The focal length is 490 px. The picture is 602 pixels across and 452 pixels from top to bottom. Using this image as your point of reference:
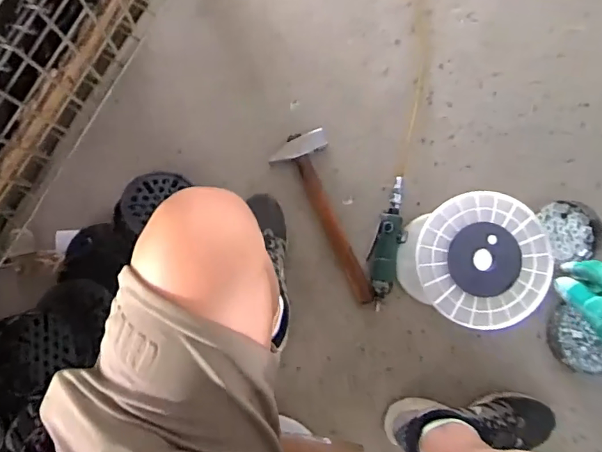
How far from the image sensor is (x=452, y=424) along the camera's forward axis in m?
0.77

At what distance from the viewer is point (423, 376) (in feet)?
2.91

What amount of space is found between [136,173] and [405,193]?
50.0cm

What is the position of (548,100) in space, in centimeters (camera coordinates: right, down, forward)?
(45.0, -22.7, 89.0)

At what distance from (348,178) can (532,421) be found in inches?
21.31

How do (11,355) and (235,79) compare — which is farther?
(235,79)

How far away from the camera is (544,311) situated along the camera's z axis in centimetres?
86.7

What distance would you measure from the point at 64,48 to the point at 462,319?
63.9cm

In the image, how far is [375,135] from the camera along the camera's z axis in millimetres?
908

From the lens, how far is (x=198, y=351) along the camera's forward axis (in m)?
0.42

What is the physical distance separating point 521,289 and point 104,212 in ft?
2.35

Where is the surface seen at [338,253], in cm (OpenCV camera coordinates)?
(6.8, 5.0, 89.9)

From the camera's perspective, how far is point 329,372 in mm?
879

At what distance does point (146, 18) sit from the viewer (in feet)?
2.60

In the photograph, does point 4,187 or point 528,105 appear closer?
point 4,187

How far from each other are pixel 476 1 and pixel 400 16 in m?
0.14

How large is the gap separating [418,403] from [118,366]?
0.59 meters

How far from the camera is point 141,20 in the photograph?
79.0 centimetres

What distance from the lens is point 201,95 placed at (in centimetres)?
92.7

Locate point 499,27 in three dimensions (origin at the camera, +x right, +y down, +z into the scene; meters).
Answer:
(0.367, -0.366, 0.906)
